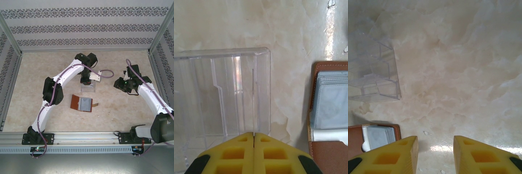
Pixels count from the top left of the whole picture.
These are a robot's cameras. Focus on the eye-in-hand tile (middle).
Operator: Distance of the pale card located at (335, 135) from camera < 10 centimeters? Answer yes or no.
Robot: No
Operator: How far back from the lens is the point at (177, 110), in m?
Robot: Approximately 0.168 meters
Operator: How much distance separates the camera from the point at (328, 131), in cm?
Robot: Approximately 17.8 centimeters
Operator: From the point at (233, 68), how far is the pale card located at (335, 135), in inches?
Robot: Approximately 5.8 inches
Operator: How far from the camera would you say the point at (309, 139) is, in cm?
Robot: Approximately 18.2 centimeters
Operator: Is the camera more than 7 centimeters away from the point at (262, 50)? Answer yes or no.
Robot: Yes
